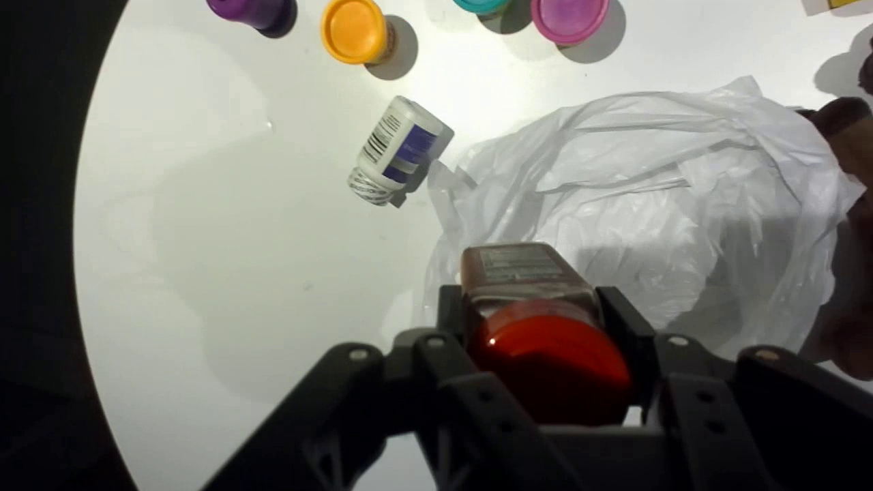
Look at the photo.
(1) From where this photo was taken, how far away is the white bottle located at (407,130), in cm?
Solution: 39 cm
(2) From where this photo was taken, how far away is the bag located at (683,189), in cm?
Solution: 37 cm
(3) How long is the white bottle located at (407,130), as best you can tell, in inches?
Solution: 3 in
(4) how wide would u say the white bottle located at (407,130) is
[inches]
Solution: 2 in
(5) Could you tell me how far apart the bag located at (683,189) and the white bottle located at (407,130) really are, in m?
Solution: 0.21 m
